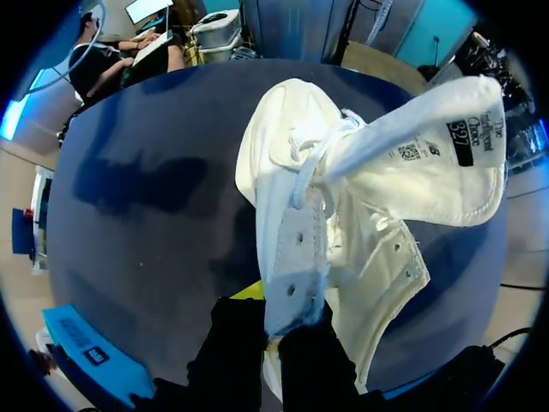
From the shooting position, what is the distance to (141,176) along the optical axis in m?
0.241

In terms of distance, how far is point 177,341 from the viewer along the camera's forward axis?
203mm

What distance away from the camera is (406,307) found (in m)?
0.193

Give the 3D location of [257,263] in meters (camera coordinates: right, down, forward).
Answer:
(-0.018, 0.065, 0.215)

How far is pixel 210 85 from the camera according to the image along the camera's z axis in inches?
10.15

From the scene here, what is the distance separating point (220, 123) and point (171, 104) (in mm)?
130

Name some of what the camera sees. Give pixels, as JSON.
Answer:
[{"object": "shoe", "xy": [343, 258]}]

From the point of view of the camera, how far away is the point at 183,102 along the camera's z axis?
0.256 m

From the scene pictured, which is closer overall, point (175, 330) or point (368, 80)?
point (175, 330)

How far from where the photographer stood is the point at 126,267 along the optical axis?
0.729ft

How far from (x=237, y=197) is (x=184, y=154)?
111 mm

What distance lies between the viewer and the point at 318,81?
0.250 metres

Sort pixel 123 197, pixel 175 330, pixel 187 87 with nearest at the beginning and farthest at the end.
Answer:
pixel 175 330, pixel 123 197, pixel 187 87

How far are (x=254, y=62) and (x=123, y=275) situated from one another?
459 mm

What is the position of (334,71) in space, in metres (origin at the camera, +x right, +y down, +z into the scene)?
(0.117, -0.260, 0.253)

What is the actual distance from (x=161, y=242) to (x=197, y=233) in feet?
0.210

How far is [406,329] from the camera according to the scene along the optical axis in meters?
0.187
